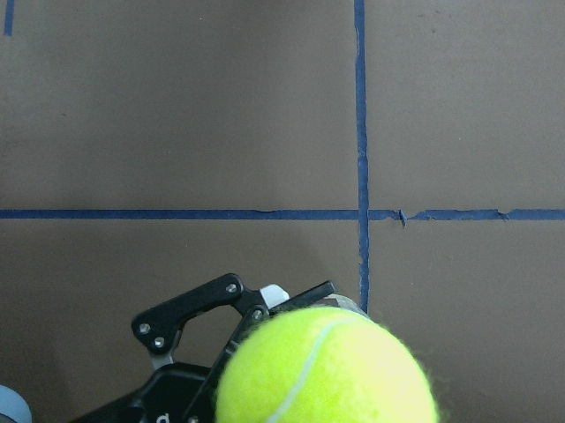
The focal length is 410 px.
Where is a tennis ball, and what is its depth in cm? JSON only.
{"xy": [322, 365], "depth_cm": 14.7}
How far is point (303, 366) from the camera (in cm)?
14.8
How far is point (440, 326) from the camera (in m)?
0.38
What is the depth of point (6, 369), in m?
0.42
